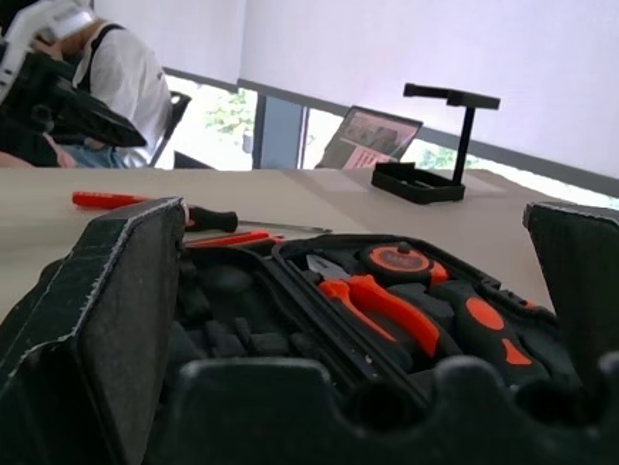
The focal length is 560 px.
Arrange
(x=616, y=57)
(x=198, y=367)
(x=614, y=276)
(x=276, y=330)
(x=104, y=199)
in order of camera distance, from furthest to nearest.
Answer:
(x=616, y=57) → (x=104, y=199) → (x=276, y=330) → (x=614, y=276) → (x=198, y=367)

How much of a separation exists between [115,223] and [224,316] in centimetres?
27.2

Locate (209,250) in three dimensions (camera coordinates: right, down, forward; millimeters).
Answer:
(-70, 12, 409)

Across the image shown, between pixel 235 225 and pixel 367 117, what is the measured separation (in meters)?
0.685

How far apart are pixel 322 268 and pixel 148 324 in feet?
1.087

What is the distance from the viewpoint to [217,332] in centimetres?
31.4

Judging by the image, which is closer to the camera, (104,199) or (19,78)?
(19,78)

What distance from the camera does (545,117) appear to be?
0.975m

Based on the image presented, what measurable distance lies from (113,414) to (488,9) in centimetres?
113.6

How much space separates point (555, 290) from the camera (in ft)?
0.309

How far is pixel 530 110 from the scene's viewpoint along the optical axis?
998mm

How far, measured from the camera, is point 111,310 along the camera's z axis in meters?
0.067

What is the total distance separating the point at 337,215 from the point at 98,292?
0.565 m

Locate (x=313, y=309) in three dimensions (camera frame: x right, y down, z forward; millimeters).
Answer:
(3, 45, 340)

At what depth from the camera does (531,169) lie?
38.78 inches

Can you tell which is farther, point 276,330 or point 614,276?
point 276,330

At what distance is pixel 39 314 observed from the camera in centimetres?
6.2

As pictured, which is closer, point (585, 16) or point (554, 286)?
point (554, 286)

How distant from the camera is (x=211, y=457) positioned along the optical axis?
0.044 metres

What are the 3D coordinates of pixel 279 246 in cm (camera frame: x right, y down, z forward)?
(-2.2, 1.0, 42.8)

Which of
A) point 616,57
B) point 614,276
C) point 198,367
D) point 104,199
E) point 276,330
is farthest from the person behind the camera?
point 616,57

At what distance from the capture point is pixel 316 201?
676mm

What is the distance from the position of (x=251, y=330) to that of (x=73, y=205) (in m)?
0.312
